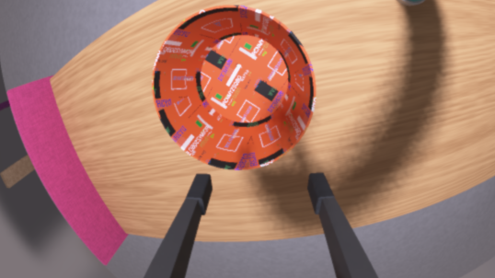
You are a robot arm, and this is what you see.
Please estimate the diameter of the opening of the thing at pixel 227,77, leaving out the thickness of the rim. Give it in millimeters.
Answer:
Approx. 216 millimeters
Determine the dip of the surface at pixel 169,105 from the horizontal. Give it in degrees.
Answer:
Approx. 74 deg
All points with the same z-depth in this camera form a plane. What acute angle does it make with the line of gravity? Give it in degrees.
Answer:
Approx. 63 deg
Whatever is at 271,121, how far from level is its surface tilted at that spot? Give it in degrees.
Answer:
Approx. 74 deg
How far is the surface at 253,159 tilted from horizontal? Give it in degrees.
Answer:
Approx. 74 deg
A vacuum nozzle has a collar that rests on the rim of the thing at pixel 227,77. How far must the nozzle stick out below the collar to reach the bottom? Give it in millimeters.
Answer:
Approx. 106 millimeters
